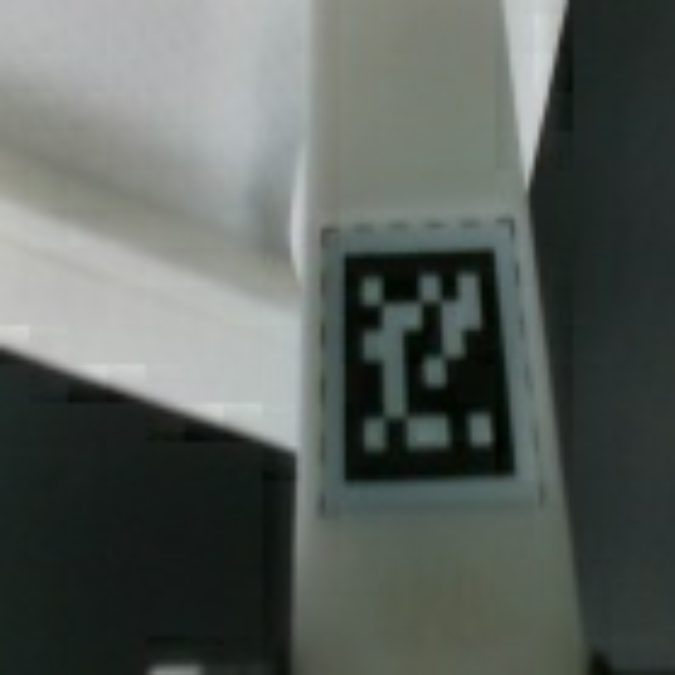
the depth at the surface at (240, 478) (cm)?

28.7cm from the camera.

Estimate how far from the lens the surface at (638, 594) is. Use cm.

Around 30.0cm.

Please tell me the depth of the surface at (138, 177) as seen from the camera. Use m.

Close to 0.253m.

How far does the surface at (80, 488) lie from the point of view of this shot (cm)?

The depth is 28.8cm.

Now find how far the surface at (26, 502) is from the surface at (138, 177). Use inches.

Estimated: 3.5in.

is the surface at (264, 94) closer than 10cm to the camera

No

